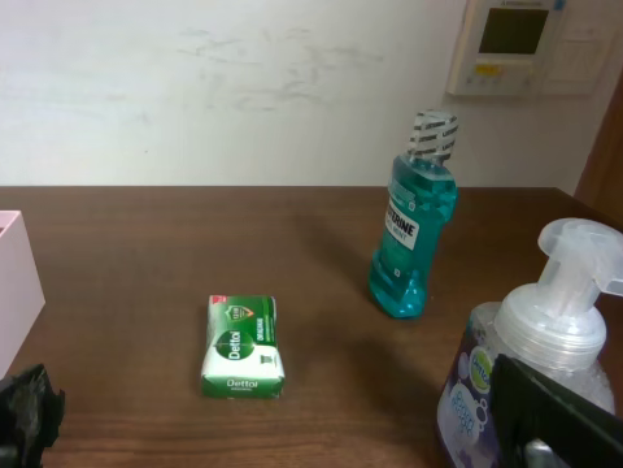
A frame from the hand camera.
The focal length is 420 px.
In the photo, the pump bottle at pixel (x=545, y=329) is found to the right of the gripper.
The teal mouthwash bottle at pixel (x=421, y=187) sits 10.9 inches from the gripper's fingertips.
The picture puts the pump bottle at pixel (x=545, y=329) at a depth of 7.6 inches.
Distance from the claw tips to the green soap packet is estimated at 7.9 inches.
